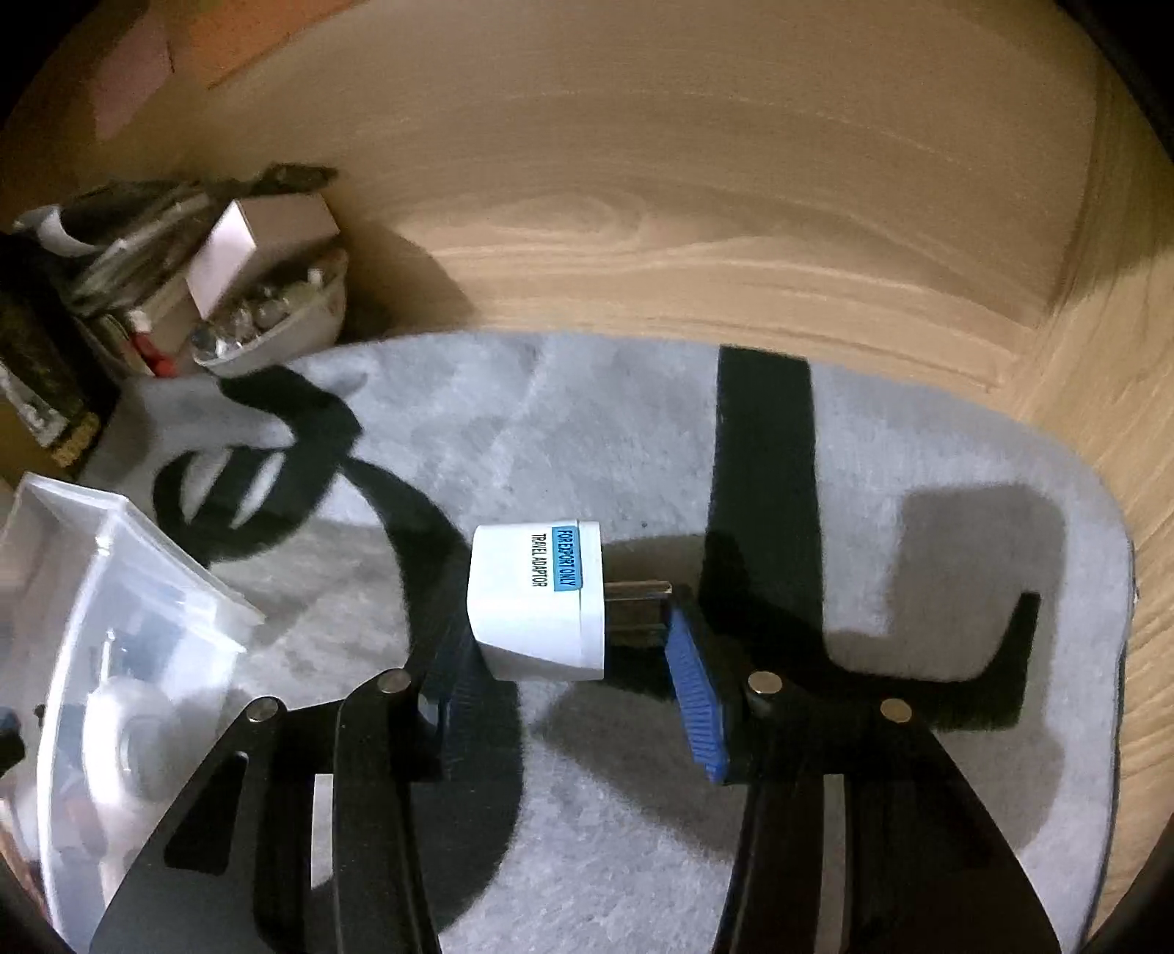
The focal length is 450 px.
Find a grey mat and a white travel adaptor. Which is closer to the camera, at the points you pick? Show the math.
Grey mat: at (587, 440), depth ~ 16.7 cm
White travel adaptor: at (531, 595), depth ~ 8.9 cm
Compare the depths: 8.9 < 16.7
Answer: white travel adaptor
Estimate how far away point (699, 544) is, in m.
0.14
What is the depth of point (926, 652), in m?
0.11
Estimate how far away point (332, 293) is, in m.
0.21
